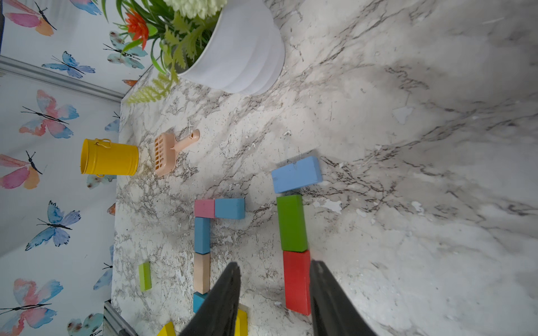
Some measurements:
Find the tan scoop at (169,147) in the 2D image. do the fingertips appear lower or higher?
The fingertips are lower in the 2D image.
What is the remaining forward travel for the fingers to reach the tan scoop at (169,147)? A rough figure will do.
The forward offset of the tan scoop at (169,147) from the gripper's fingertips along the gripper's pointing direction is 34 centimetres.
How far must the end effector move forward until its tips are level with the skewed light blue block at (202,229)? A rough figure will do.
The approach depth from the fingertips to the skewed light blue block at (202,229) is about 19 centimetres.
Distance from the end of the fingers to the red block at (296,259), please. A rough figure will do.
The gap between the jaw tips and the red block at (296,259) is about 13 centimetres.
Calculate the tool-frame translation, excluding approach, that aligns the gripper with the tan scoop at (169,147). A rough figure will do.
Aligning the claw with the tan scoop at (169,147) in the gripper's own frame takes 23 centimetres left and 7 centimetres down.
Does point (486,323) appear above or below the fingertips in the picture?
Point (486,323) appears below the fingertips in the picture.
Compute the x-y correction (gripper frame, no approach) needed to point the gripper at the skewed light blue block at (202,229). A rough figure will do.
The in-plane displacement from the gripper axis to the skewed light blue block at (202,229) amounts to 12 centimetres left and 15 centimetres down.
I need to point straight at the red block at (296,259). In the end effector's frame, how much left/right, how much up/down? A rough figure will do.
The in-plane displacement from the gripper axis to the red block at (296,259) amounts to 3 centimetres right and 10 centimetres down.
